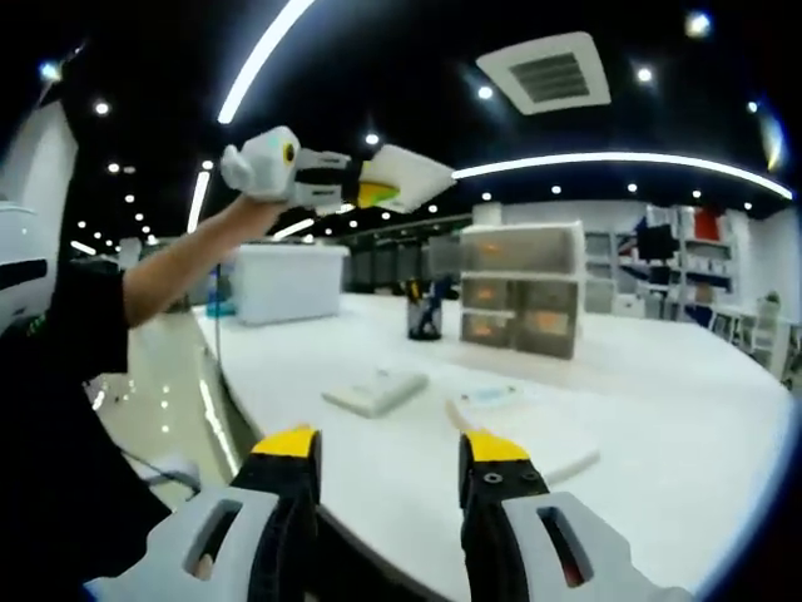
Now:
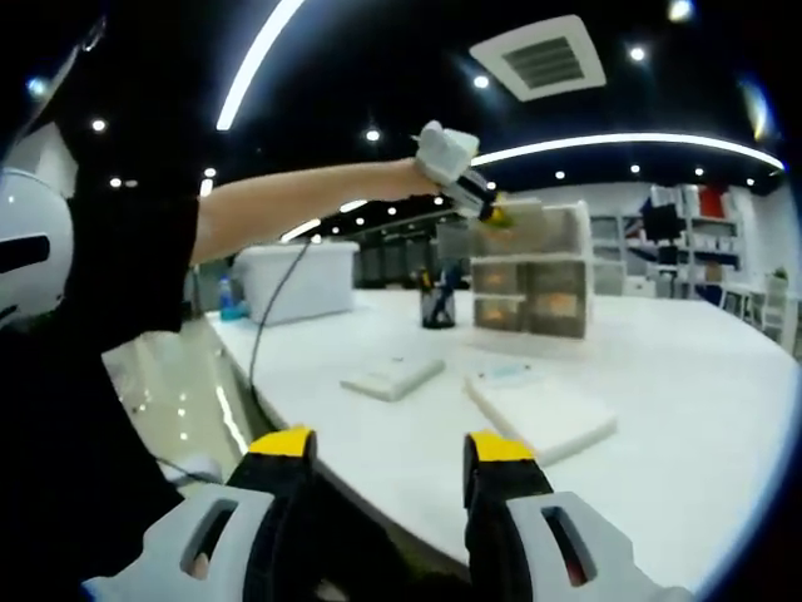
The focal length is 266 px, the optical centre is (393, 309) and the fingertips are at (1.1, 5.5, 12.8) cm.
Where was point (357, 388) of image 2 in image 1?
[338, 401]
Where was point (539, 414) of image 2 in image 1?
[524, 438]
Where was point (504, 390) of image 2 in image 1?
[487, 414]
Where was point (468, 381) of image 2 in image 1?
[450, 403]
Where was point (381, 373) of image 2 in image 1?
[364, 386]
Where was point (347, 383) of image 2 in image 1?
[328, 395]
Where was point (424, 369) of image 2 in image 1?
[407, 384]
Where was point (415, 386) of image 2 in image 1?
[397, 402]
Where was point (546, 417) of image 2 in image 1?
[532, 440]
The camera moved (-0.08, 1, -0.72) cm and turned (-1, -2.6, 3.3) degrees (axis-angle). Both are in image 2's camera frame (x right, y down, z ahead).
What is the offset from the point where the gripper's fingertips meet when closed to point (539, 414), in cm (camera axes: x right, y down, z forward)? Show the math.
Match in image 1: (524, 438)
Lens distortion: too large to triangulate
Depth by eye: about 17.6 cm
Right of the camera: about 11.5 cm
Down from the camera: about 8.3 cm
Offset = (right, down, depth) - fingertips = (11.5, 8.3, 17.6) - (1.1, 5.5, 12.8) = (10.4, 2.8, 4.8) cm
Between the fingers? no
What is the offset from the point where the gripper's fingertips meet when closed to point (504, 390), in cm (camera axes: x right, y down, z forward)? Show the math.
Match in image 1: (487, 414)
Lens distortion: too large to triangulate
Depth by eye: about 22.6 cm
Right of the camera: about 10.4 cm
Down from the camera: about 7.6 cm
Offset = (right, down, depth) - fingertips = (10.4, 7.6, 22.6) - (1.1, 5.5, 12.8) = (9.3, 2.1, 9.8) cm
Between the fingers? no
